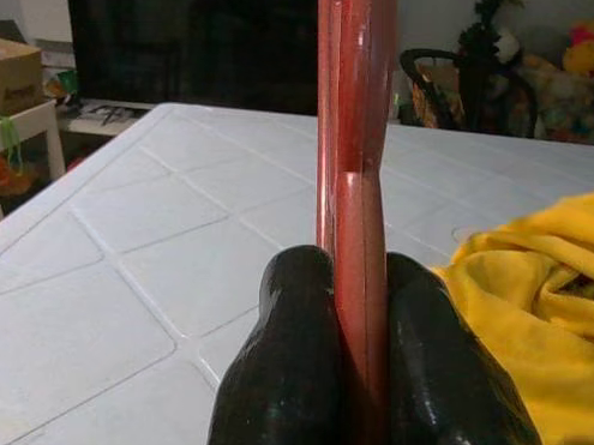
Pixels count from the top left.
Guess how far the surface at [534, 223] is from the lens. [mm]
around 278 millimetres
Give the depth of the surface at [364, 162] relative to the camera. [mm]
around 84 millimetres
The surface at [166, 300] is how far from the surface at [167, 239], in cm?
around 8.1 centimetres
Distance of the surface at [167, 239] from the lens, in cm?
around 37.8 centimetres
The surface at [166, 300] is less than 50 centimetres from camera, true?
yes
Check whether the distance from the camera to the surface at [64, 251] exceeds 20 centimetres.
yes
